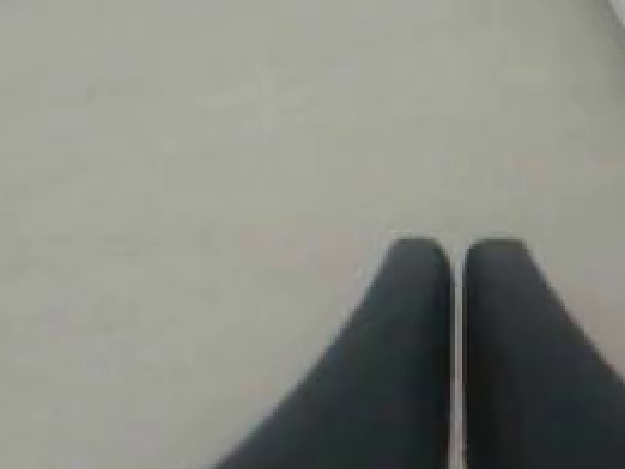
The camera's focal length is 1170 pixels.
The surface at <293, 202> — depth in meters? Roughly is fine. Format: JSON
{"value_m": 0.44}
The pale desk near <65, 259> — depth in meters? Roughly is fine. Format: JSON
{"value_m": 0.44}
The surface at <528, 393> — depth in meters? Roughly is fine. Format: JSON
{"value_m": 0.08}
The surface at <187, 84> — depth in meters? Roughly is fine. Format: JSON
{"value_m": 0.51}
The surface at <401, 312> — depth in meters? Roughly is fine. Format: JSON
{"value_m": 0.10}
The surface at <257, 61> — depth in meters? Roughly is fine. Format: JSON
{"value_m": 0.52}
